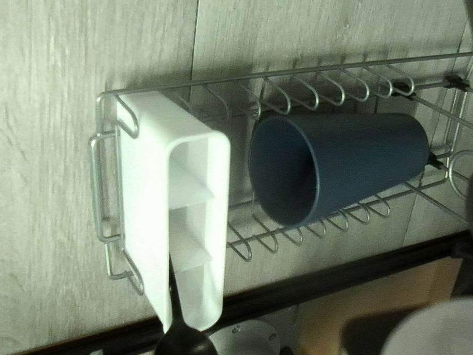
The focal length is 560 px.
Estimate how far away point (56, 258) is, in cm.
42.9
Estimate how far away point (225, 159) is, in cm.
35.2
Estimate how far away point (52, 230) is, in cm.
41.8
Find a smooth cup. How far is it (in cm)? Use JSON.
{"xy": [326, 157], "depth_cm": 42.0}
